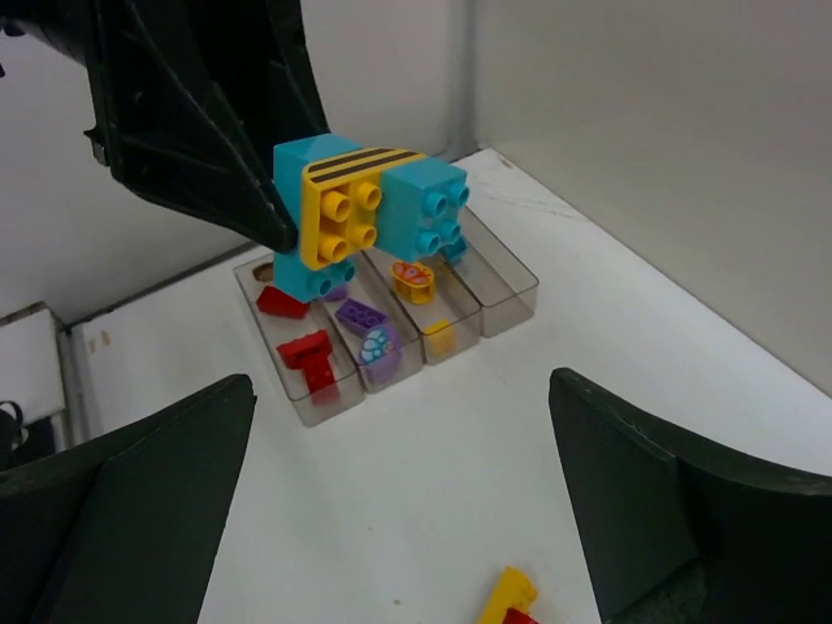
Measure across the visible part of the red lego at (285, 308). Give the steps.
Actual size ~ 6.3 cm
Edges: (259, 295), (302, 317)
Apparent size = sqrt((302 - 259)**2 + (317 - 295)**2) = 48 px
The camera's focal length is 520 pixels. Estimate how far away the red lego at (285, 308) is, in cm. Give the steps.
Distance from the camera = focal length * actual size / apparent size = 520 * 6.3 / 48 = 68.2 cm
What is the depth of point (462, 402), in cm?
57.4
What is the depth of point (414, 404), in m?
0.577
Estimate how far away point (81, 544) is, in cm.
7.4
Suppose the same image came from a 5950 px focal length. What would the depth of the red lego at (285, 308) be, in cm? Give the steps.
Distance from the camera = focal length * actual size / apparent size = 5950 * 6.3 / 48 = 780.9 cm
